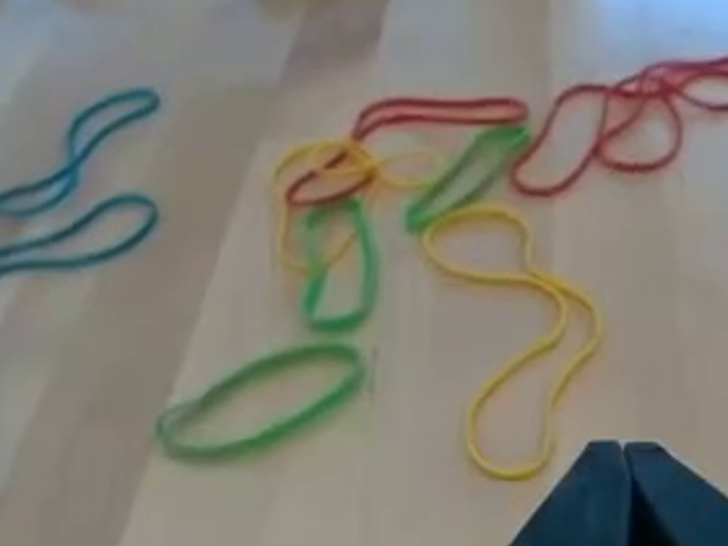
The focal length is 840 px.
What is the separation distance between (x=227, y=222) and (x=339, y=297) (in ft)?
0.237

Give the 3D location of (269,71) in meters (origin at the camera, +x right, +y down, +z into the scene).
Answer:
(-0.047, -0.105, 0.466)

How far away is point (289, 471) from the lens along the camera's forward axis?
28.9 cm

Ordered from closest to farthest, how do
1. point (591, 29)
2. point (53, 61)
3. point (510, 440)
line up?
point (510, 440) < point (591, 29) < point (53, 61)

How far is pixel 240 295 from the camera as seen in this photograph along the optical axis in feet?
1.157

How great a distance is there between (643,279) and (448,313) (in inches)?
3.09

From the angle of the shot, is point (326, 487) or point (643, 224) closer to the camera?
point (326, 487)

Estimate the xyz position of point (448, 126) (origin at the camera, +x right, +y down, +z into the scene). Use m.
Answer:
(0.042, -0.070, 0.409)

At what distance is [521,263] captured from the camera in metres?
0.338

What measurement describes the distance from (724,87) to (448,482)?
254 millimetres

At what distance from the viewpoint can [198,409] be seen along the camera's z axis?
31.5 centimetres

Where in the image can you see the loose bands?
(458, 183)

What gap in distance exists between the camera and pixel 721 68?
1.346 ft

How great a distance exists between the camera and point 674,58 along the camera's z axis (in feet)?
1.383

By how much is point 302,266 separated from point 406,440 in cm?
9.8

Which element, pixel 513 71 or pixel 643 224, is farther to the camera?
pixel 513 71

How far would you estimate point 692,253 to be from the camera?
1.068ft

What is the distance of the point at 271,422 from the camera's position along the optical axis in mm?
305
